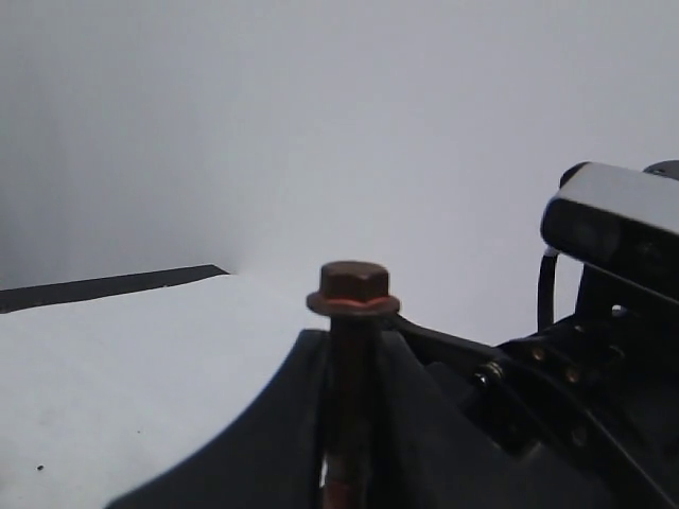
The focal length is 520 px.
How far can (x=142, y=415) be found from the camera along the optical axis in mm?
446

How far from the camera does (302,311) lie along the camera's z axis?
2.574ft

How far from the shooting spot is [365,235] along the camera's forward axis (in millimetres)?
768

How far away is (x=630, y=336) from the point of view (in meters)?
0.173

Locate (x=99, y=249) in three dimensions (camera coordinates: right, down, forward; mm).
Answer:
(-464, 34, 1016)

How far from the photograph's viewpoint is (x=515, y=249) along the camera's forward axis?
2.200ft

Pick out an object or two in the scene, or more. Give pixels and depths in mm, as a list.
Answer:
- rusty bolt (351, 318): 106 mm

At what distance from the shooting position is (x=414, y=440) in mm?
74

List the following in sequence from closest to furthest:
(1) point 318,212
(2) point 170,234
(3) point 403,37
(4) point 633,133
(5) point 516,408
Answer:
1. (5) point 516,408
2. (4) point 633,133
3. (3) point 403,37
4. (1) point 318,212
5. (2) point 170,234

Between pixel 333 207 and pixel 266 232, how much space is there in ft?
0.429

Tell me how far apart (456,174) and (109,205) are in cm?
66.0

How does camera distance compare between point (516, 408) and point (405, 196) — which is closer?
point (516, 408)

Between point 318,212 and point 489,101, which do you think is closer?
point 489,101

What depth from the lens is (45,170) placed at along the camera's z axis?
1059mm

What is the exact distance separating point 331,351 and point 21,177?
1.187 metres

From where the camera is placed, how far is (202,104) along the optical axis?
878 mm

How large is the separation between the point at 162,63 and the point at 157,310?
474 mm

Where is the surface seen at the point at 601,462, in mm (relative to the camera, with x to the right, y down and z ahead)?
(67, 60, 136)
